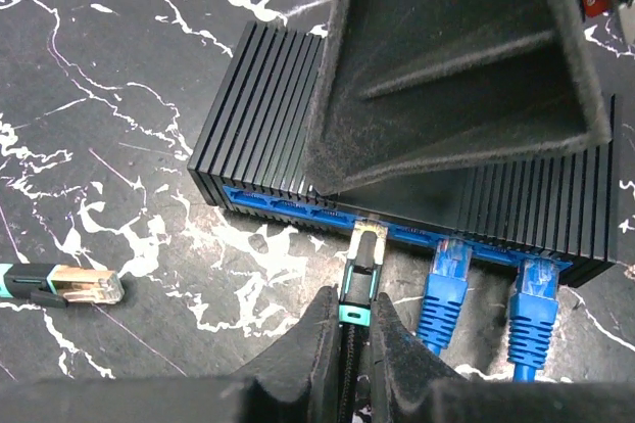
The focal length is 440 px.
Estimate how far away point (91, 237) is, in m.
0.173
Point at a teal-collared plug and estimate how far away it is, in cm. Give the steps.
Position in the image: (52, 284)
Opposite edges: (29, 299), (31, 263)
Apparent span = √((31 - 29)² + (299 - 263)²) = 36 px
Actual span ≈ 1.3 cm
Distance from the camera = focal length · actual span / apparent span = 440 · 1.3 / 36 = 15.9 cm
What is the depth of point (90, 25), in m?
0.195
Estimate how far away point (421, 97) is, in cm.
10.2
